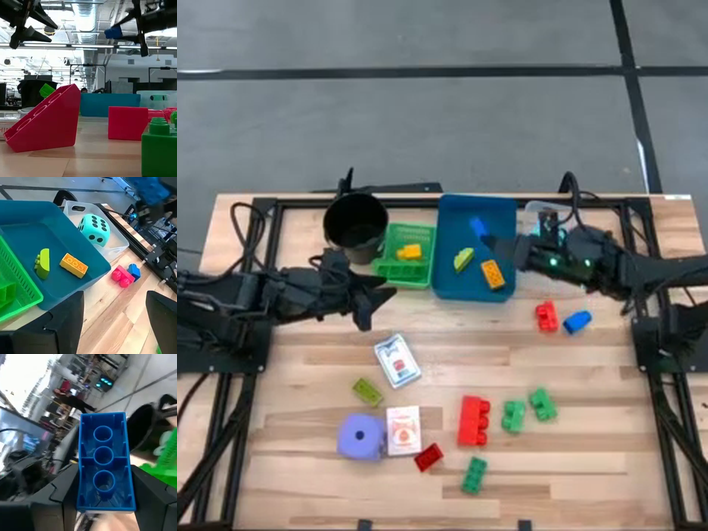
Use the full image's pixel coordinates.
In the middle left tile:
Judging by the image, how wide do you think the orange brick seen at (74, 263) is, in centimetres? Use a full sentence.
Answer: The width of the orange brick seen at (74, 263) is 3.9 centimetres.
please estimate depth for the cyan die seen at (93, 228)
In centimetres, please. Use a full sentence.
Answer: From the lens, the cyan die seen at (93, 228) is about 44.4 centimetres away.
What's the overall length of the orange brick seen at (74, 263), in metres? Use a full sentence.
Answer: Based on the photo, the length of the orange brick seen at (74, 263) is estimated at 0.067 metres.
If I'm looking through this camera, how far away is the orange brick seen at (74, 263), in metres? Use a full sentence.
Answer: The distance between the lens and the orange brick seen at (74, 263) is 0.407 metres.
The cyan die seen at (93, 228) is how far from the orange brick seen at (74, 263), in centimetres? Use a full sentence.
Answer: distance from the orange brick seen at (74, 263) to the cyan die seen at (93, 228) is roughly 11.2 centimetres
